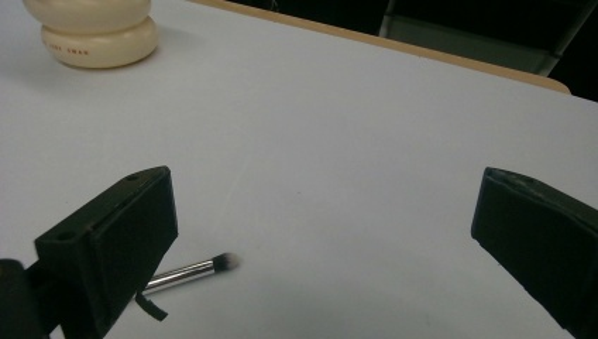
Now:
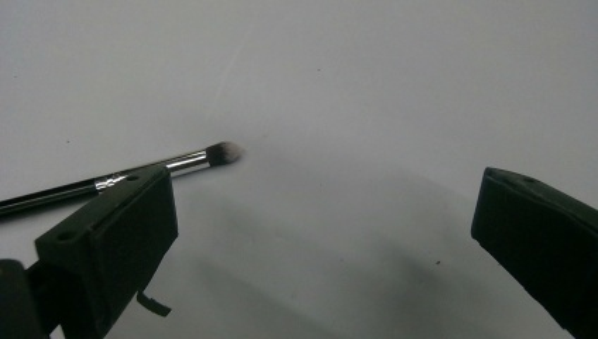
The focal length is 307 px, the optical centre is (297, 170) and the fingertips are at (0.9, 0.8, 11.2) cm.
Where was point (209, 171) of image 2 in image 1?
[214, 277]
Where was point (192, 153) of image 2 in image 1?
[201, 262]
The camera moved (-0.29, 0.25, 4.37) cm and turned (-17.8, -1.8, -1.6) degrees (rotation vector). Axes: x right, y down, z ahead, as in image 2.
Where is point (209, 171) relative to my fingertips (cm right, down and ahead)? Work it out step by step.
In image 1: (214, 277)
Lens distortion: small
With the camera's turn undone = (214, 277) rotated by (17.8, 1.8, 1.6) degrees = (227, 175)
Shift in x = 227 − 209 = 18 px
Pixels from centre = 227 − 297 = -70 px
Depth = (focal length × move right − pixels from centre × move ahead) / shift = (307 × (-0.29) − (-70) × 4.37) / 18 = (-89.03 − (-305.9)) / 18 = 216.87 / 18 = 12.0 cm
Right of the camera = (x − centre x) × depth / focal length = (209 − 297) × 12.0 / 307 = -3.4 cm
Down from the camera = (y − centre y) × depth / focal length = (171 − 170) × 12.0 / 307 = 0.0 cm
Offset = (right, down, depth) − fingertips = (-3.4, 0.0, 12.0) − (0.9, 0.8, 11.2) = (-4.3, -0.8, 0.8) cm
Is that point where the fingertips would close? maybe
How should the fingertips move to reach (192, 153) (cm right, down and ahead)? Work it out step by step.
In image 1: (201, 262)
Lens distortion: small
With the camera's turn undone = (201, 262) rotated by (17.8, 1.8, 1.6) degrees = (214, 161)
Shift in x = 214 − 192 = 22 px
Pixels from centre = 214 − 297 = -83 px
Depth = (focal length × move right − pixels from centre × move ahead) / shift = (307 × (-0.29) − (-83) × 4.37) / 22 = (-89.03 − (-362.71)) / 22 = 273.68 / 22 = 12.4 cm
Right of the camera = (x − centre x) × depth / focal length = (192 − 297) × 12.4 / 307 = -4.2 cm
Down from the camera = (y − centre y) × depth / focal length = (153 − 170) × 12.4 / 307 = -0.7 cm
Offset = (right, down, depth) − fingertips = (-4.2, -0.7, 12.4) − (0.9, 0.8, 11.2) = (-5.1, -1.5, 1.2) cm
Is that point where the fingertips would close? no
